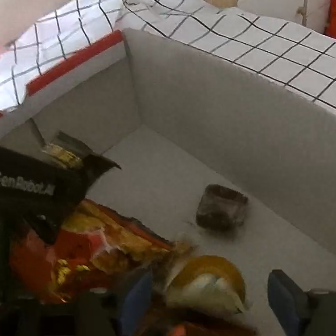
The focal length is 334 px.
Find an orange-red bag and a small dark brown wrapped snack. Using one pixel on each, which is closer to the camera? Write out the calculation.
Orange-red bag: pixel (84, 248), depth ≈ 17.9 cm
Small dark brown wrapped snack: pixel (222, 208), depth ≈ 23.0 cm
Depths: 17.9 < 23.0
Closer: orange-red bag
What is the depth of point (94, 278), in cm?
17.9
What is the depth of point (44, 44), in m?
0.400
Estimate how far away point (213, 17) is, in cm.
42.4
